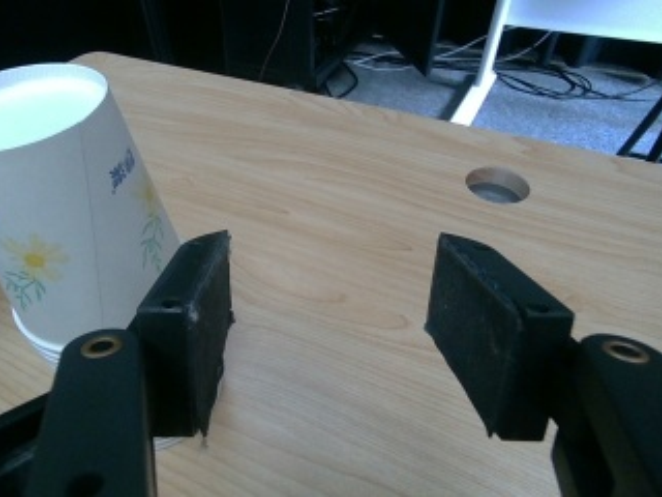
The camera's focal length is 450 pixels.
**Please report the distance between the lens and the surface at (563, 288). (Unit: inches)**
around 12.0 inches

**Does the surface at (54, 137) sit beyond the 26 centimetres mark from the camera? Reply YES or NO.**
NO

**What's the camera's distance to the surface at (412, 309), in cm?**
around 29.0 centimetres

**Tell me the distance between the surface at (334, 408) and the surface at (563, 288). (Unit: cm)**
around 17.2 centimetres

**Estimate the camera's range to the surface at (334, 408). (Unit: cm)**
around 24.1 centimetres

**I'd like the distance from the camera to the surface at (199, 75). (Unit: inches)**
around 20.9 inches

